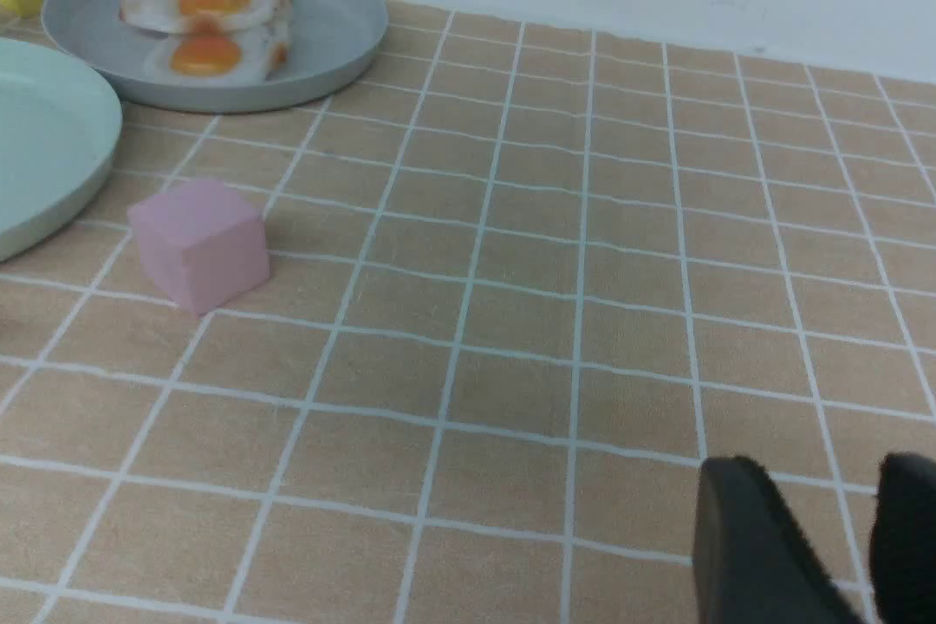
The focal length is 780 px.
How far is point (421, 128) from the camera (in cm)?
42.0
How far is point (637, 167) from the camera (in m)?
0.415
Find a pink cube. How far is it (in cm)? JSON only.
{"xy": [197, 241], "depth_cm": 28.4}
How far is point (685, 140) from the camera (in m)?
0.441
